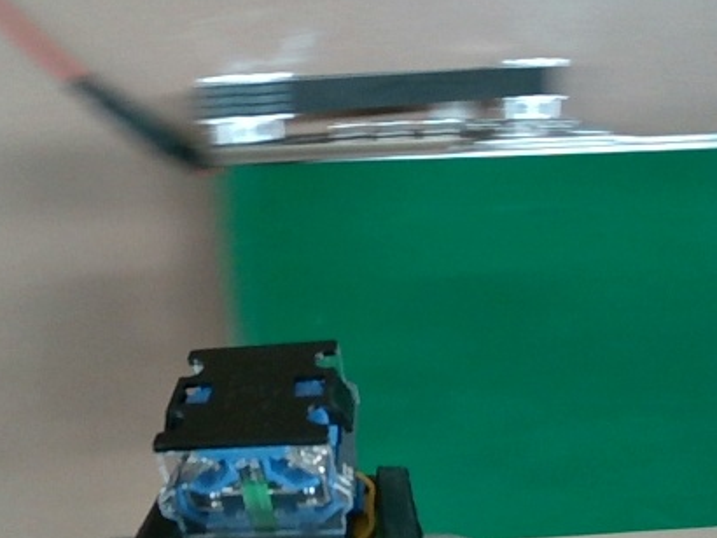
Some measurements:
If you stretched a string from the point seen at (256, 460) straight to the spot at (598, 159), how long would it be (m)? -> 0.153 m
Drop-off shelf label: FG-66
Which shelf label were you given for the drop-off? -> FG-66
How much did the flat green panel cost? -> I can't tell that from the photo.
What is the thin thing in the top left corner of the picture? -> A blurry red and black stick or cable
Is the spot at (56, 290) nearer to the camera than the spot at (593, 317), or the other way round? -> The spot at (593, 317)
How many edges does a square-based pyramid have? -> Eight
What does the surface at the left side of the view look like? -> A plain, pale beige-grey surface
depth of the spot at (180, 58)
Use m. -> 0.262 m
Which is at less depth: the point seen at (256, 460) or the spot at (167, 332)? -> The point seen at (256, 460)
